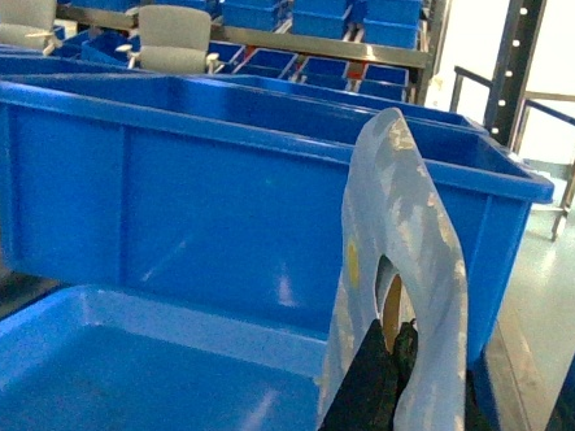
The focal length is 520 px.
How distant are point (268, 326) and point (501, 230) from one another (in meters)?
0.203

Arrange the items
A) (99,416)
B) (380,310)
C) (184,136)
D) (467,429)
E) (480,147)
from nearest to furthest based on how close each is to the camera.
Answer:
(467,429)
(380,310)
(99,416)
(184,136)
(480,147)

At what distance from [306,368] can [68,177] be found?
25.3 centimetres

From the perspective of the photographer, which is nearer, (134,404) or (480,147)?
(134,404)

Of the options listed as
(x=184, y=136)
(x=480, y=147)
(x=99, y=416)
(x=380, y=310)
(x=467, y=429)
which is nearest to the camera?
(x=467, y=429)

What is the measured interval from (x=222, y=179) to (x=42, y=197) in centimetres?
16.4

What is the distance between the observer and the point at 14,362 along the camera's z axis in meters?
0.385

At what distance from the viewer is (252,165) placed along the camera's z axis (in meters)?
0.411

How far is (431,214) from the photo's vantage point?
0.084 meters

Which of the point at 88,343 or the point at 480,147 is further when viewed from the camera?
the point at 480,147

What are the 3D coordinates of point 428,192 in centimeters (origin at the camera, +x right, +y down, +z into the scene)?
(2.4, -0.4, 8.8)

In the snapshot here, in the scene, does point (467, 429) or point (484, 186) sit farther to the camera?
point (484, 186)

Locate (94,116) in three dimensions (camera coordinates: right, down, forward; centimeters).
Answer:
(-14.9, -7.7, 42.3)

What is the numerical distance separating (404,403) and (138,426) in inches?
12.52

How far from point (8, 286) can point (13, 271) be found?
17 mm

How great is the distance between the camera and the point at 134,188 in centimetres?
44.2

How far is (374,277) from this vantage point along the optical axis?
4.14 inches

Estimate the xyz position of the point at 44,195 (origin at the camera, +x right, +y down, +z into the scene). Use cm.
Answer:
(-20.4, -1.7, 46.5)

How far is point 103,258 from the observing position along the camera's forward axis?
18.52 inches

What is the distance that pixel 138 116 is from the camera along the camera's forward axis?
0.416 metres

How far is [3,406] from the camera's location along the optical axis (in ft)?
1.163

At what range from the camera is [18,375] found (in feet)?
1.256

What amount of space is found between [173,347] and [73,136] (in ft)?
0.620
